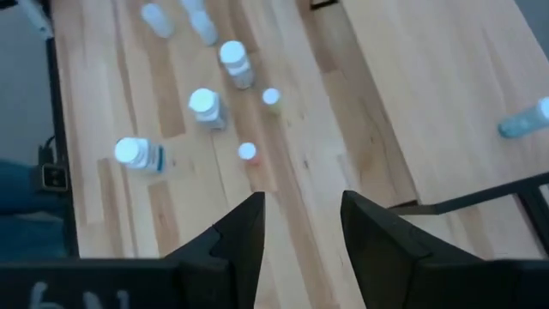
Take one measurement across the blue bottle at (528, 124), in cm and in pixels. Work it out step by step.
True size ≈ 2.4 cm
Edges: (521, 111), (533, 132)
Apparent size = √((533 − 521)² + (132 − 111)²) = 24 px
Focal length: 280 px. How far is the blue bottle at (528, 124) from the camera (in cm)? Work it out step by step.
Depth = focal length × true size / apparent size = 280 × 2.4 / 24 = 28.0 cm
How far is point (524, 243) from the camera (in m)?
0.42
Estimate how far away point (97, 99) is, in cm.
54.5
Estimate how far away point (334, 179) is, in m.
0.47
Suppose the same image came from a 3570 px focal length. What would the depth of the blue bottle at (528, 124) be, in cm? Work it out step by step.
Depth = focal length × true size / apparent size = 3570 × 2.4 / 24 = 357.0 cm
